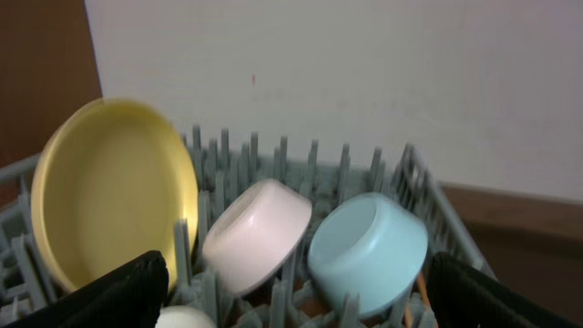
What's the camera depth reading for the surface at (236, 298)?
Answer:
29.3 centimetres
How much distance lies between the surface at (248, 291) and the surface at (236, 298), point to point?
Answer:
4.9 centimetres
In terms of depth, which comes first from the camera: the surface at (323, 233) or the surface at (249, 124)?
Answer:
the surface at (323, 233)
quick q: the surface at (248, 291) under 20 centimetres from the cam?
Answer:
no
